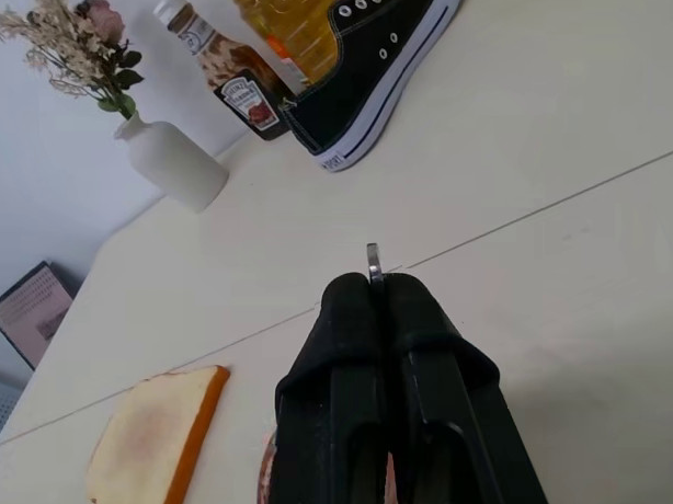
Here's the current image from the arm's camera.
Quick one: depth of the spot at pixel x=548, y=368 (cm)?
18.0 centimetres

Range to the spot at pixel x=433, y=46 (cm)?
40.7 centimetres

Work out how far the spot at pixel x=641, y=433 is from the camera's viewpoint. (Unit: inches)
5.9 inches

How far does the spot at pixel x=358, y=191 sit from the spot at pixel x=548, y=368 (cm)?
20.9 centimetres

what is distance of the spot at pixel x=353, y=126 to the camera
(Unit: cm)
36.2 centimetres

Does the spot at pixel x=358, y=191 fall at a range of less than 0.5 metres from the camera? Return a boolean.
True

